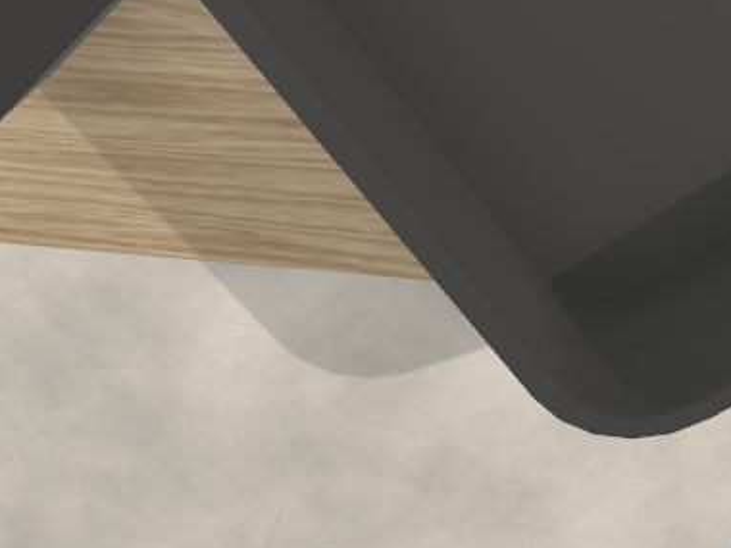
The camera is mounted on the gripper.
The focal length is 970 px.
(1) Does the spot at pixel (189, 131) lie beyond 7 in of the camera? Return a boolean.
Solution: true
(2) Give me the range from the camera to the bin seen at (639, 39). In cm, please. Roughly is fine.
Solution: about 32 cm
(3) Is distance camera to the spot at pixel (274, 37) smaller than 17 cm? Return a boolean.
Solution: false
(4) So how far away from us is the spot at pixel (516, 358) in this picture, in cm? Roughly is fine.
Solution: about 29 cm
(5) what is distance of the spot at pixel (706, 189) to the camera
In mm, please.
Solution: about 343 mm
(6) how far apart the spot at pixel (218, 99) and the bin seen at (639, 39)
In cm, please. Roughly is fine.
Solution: about 15 cm
